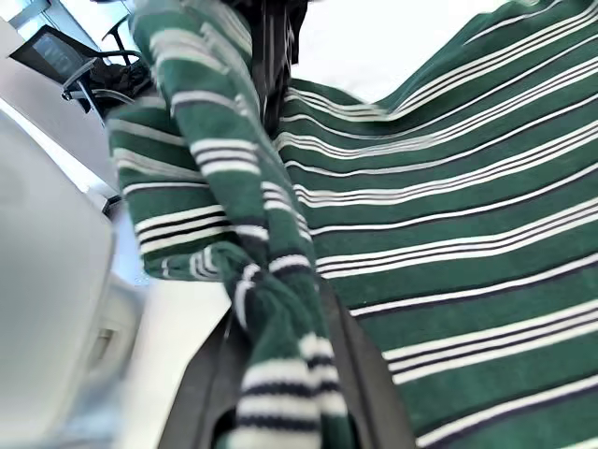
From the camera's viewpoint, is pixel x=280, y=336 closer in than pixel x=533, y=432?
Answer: yes
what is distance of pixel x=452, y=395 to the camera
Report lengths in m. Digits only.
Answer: 0.121
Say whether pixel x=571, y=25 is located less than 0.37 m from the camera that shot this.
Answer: yes
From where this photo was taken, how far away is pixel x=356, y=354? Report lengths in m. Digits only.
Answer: 0.066
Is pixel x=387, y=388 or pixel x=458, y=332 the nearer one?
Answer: pixel x=387, y=388
